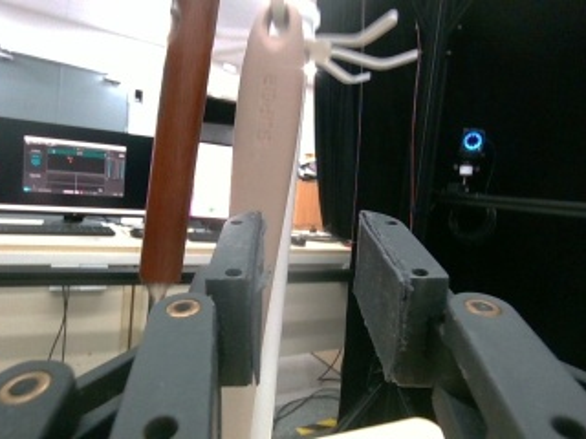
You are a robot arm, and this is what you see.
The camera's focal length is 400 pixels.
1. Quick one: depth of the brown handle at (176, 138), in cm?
That's 14.9 centimetres.
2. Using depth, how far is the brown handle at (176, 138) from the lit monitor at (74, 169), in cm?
About 161.1 centimetres, straight-line.
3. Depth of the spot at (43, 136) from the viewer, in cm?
145.7 centimetres or so.
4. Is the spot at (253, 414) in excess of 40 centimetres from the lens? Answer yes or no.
No.
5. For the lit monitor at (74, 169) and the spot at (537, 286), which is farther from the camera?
The lit monitor at (74, 169) is more distant.
